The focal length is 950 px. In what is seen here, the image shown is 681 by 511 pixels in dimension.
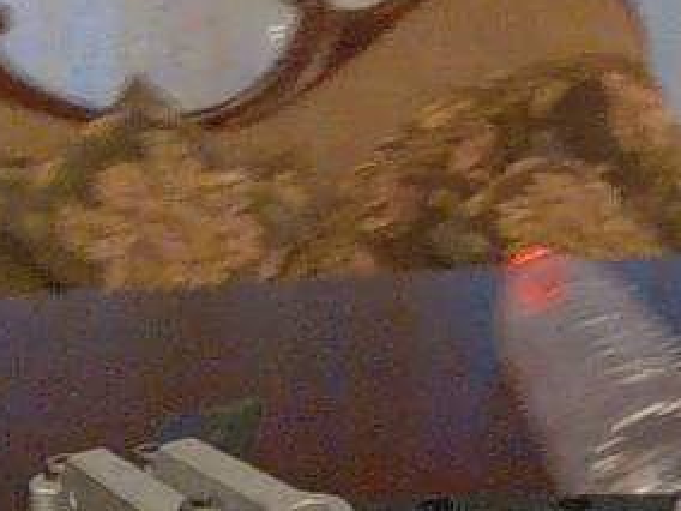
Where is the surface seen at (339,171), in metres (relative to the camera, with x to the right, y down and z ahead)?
(0.000, -0.156, 1.747)

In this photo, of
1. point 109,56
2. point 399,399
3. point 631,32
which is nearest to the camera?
point 399,399

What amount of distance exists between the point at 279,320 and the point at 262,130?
1323 millimetres

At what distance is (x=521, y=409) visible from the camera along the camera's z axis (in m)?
0.443

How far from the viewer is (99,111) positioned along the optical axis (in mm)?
1793

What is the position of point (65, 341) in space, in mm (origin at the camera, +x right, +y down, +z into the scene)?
(-141, 44, 509)

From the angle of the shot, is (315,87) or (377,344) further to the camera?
(315,87)

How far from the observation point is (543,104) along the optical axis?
1.740 meters

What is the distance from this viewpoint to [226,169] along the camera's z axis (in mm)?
1541

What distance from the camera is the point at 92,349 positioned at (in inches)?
19.80

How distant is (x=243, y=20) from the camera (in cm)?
243.1

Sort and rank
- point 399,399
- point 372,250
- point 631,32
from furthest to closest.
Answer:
1. point 631,32
2. point 372,250
3. point 399,399

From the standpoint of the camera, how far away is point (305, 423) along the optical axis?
42.7 cm

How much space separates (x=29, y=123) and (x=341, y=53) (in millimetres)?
602

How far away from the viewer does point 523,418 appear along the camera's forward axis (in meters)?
0.435

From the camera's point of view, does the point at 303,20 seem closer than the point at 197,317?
No

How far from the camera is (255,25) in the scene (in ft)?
8.019

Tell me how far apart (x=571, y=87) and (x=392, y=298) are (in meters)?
1.287

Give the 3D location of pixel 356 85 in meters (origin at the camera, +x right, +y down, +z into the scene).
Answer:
(0.033, -0.341, 1.882)

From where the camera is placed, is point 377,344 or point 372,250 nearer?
point 377,344

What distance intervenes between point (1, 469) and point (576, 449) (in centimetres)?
22.1

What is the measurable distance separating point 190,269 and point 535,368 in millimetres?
1085

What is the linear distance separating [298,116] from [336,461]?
1514 millimetres
